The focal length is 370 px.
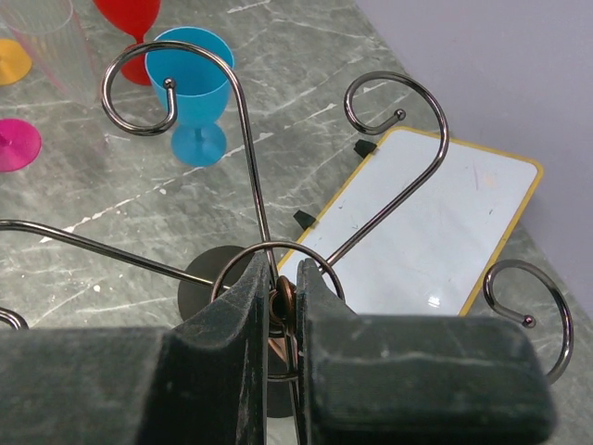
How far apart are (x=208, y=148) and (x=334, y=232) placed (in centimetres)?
20.9

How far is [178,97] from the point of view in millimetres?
344

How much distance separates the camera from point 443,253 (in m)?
0.405

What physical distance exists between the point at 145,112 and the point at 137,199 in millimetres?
130

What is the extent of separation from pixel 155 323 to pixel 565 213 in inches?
22.15

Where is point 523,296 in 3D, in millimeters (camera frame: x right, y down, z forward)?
(328, 114, 537)

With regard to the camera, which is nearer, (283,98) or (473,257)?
(473,257)

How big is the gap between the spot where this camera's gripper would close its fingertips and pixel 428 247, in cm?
30.3

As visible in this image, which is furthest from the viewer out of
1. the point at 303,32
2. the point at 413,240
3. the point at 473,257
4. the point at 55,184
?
the point at 303,32

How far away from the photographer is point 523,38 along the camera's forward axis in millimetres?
444

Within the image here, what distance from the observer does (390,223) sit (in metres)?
0.448

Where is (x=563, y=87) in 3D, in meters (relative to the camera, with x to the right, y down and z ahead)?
(0.312, -0.158, 0.431)

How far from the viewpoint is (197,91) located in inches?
16.91

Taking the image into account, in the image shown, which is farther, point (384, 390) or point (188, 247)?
point (188, 247)

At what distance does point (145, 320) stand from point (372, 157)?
0.365m

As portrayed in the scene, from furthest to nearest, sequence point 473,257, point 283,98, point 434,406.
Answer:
point 283,98
point 473,257
point 434,406

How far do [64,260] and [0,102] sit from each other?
23.4cm

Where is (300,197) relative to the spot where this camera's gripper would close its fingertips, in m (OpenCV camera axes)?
(-0.001, -0.049, 0.365)

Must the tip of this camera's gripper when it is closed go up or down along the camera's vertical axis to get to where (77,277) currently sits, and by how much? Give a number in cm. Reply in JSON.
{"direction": "down", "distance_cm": 5.2}

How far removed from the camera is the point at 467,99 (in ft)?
1.815

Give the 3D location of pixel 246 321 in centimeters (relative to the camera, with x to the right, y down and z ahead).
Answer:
(-1.3, 2.4, 8.5)

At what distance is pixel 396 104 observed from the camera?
1.959ft

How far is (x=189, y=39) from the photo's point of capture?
375 mm

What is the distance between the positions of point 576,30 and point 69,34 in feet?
1.667

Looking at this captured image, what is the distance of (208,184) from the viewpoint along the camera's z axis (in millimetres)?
494

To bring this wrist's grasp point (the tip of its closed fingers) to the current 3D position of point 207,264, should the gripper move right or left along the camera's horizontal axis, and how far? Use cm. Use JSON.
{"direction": "left", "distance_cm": 11.6}

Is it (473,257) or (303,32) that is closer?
(473,257)
